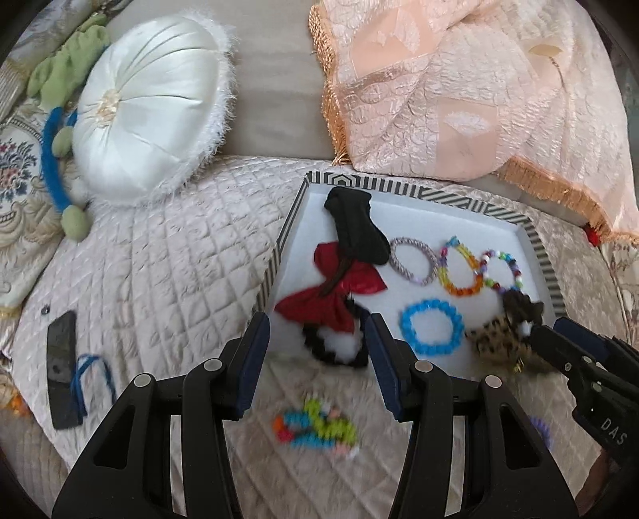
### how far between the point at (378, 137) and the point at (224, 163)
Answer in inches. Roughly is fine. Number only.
11

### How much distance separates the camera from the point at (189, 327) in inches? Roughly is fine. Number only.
8

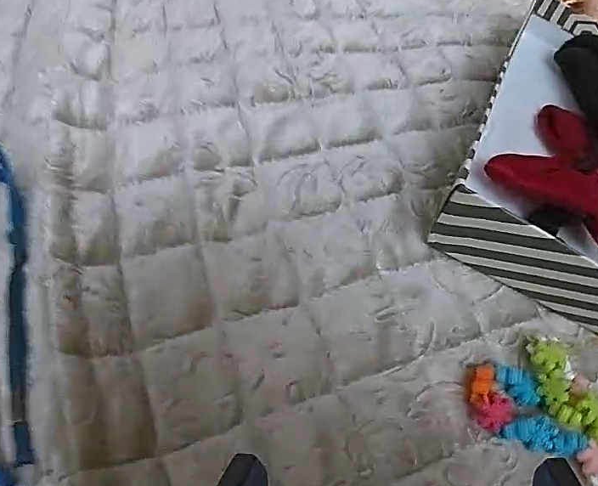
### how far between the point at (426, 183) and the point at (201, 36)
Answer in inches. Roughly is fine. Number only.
6

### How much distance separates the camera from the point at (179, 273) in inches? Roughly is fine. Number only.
7

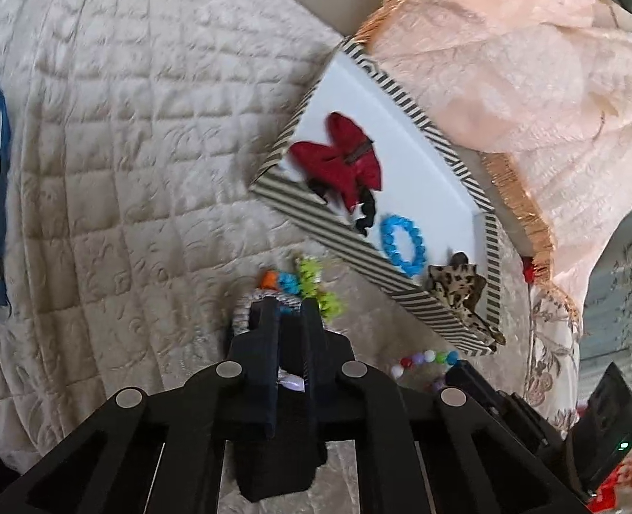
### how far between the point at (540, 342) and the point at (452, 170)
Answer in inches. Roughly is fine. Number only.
21

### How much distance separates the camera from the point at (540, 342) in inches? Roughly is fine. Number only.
24

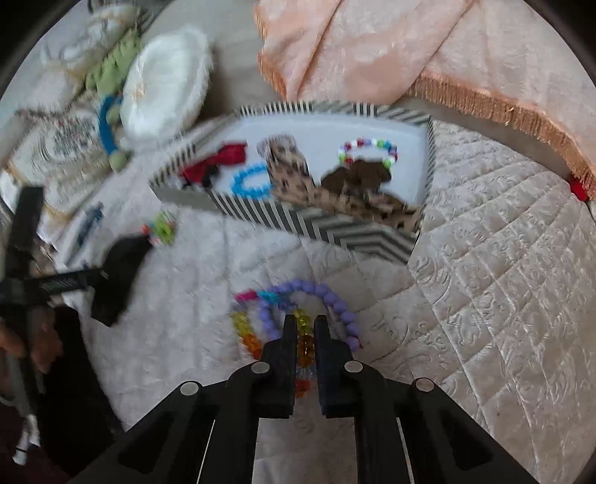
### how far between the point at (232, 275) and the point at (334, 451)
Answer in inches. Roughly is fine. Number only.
6

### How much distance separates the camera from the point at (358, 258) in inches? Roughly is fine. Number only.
7

